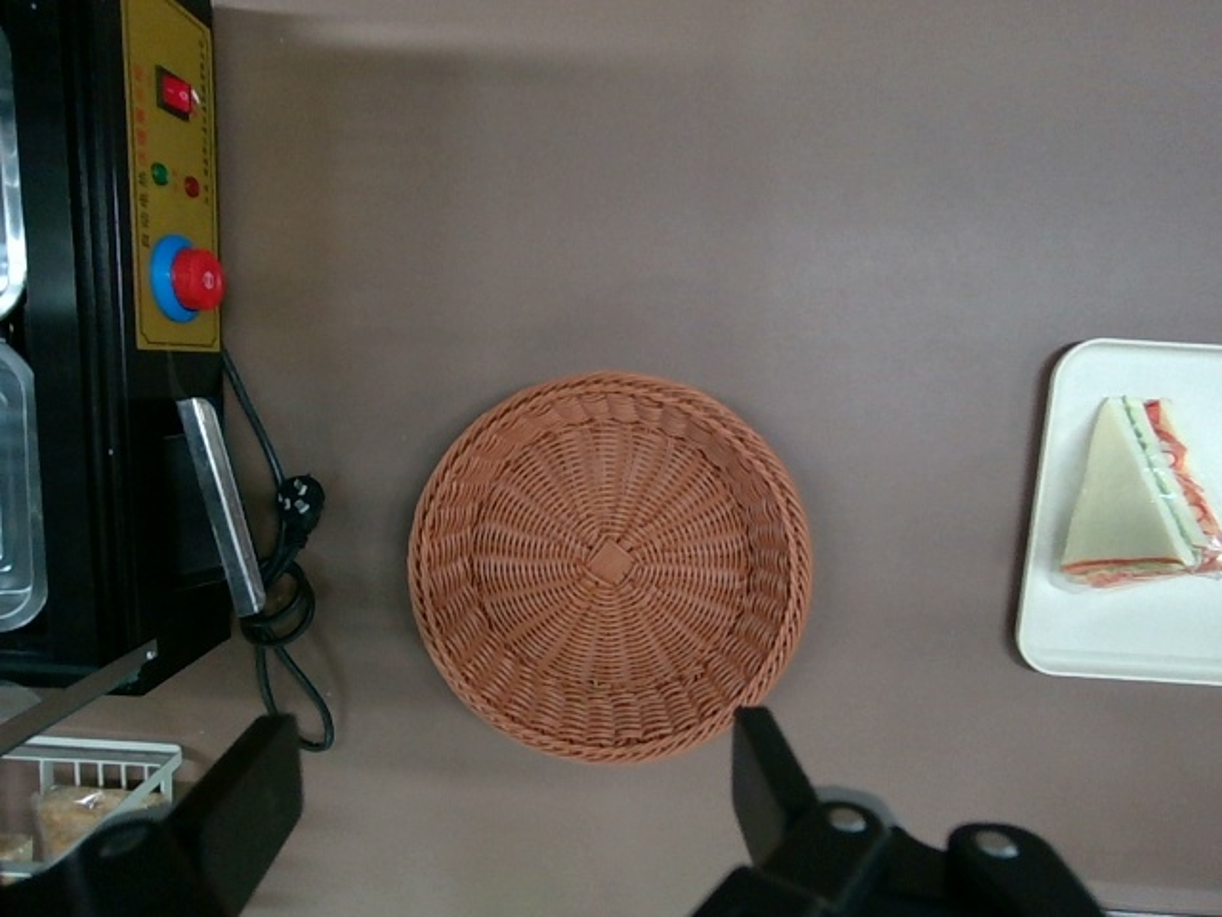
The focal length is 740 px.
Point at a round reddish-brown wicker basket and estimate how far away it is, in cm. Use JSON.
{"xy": [608, 558], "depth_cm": 58.3}
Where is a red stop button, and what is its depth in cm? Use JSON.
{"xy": [197, 276], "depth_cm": 49.7}
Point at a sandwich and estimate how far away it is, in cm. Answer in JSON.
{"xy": [1142, 524], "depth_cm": 52.7}
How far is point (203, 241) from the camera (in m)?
0.530
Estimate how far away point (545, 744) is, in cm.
56.5
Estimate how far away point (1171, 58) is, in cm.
53.5
